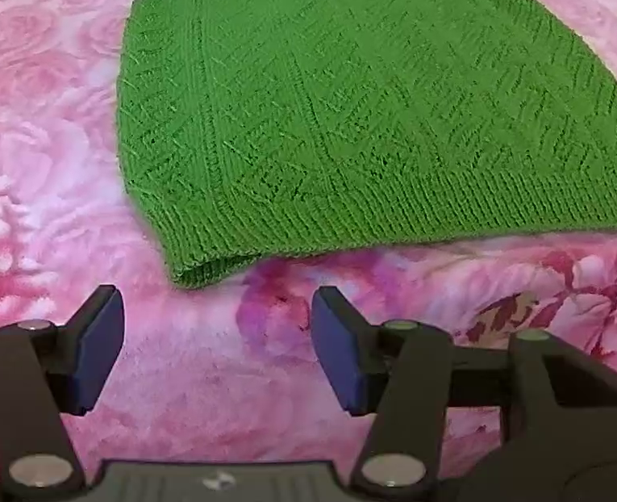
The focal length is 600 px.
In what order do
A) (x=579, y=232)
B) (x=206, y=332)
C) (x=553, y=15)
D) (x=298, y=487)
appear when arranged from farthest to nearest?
1. (x=553, y=15)
2. (x=579, y=232)
3. (x=206, y=332)
4. (x=298, y=487)

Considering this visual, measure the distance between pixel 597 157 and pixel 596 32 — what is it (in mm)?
250

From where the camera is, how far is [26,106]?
1.391 ft

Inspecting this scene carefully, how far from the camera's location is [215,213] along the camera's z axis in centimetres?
33.4

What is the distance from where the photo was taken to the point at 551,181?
36.6cm

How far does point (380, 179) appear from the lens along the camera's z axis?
36.0 cm

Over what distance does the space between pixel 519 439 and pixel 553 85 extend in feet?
1.43

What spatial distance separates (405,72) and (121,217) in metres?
0.24

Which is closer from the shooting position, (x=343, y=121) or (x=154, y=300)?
(x=154, y=300)

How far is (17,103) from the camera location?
42.9 centimetres

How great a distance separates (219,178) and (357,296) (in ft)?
0.36

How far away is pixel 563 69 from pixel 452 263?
24.0 centimetres

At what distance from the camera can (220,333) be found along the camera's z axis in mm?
313

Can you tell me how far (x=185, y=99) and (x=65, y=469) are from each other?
0.38 metres

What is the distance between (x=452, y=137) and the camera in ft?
1.26

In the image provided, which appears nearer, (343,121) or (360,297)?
(360,297)

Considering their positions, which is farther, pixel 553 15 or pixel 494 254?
pixel 553 15

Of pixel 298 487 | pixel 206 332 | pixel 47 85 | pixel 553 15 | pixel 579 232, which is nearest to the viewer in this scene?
pixel 298 487

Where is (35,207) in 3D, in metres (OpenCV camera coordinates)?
(-0.168, -0.024, 0.347)

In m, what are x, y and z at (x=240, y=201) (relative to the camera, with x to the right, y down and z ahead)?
(-0.039, -0.028, 0.344)

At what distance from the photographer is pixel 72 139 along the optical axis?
1.300 ft

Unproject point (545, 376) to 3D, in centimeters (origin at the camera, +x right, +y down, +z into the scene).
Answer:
(3.7, 2.0, 8.7)

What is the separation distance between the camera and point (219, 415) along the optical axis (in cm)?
32.5
